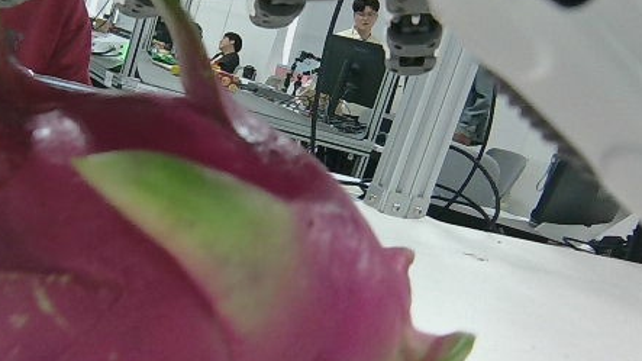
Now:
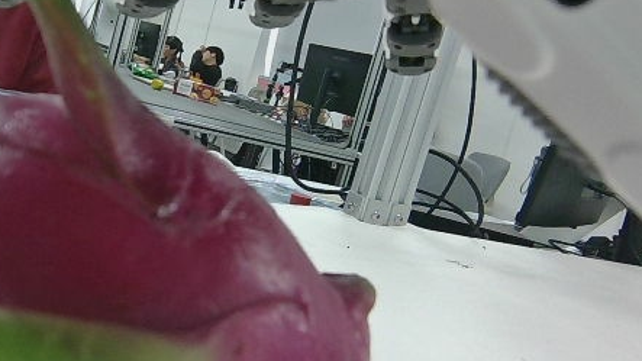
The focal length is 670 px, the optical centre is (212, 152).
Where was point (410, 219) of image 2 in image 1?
[429, 212]
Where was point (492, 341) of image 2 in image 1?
[504, 329]
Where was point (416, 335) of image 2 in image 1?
[433, 320]
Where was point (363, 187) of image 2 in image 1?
[384, 179]
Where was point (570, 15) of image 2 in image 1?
moved
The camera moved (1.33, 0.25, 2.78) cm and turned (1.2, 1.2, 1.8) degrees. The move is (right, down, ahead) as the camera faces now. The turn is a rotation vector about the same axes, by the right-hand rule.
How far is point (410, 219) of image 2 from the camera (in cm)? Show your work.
In image 1: (429, 212)
Lens distortion: small
With the camera's turn undone = (429, 212) rotated by (-1.2, -1.2, -1.8) degrees = (416, 219)
Parallax in x = 416 - 410 = 6 px, too small to triangulate
Depth ≈ 89.1 cm
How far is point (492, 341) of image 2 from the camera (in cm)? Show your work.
In image 1: (504, 329)
Lens distortion: small
With the camera's turn undone = (504, 329) rotated by (-1.2, -1.2, -1.8) degrees = (495, 333)
Parallax in y = 333 - 341 = -8 px, too small to triangulate
Depth ≈ 40.9 cm
